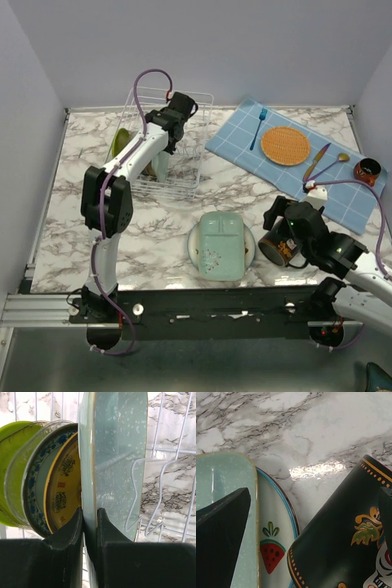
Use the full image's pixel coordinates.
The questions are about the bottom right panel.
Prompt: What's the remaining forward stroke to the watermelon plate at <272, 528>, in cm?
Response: 3.7 centimetres

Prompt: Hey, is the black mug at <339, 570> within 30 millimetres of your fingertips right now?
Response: no

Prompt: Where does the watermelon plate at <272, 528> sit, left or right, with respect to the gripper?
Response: left

